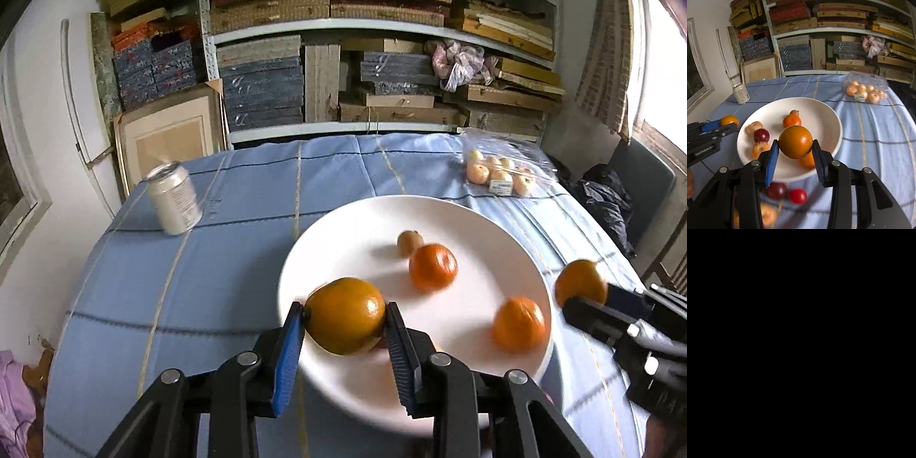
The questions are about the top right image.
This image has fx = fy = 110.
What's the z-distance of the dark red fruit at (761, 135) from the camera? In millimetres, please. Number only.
238

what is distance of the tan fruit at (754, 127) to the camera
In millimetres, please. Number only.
265

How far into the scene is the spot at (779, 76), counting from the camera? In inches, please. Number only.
51.7

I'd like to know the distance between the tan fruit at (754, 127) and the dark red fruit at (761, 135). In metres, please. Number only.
0.044

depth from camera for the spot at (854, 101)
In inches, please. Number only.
14.0

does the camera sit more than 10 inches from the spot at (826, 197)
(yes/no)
No

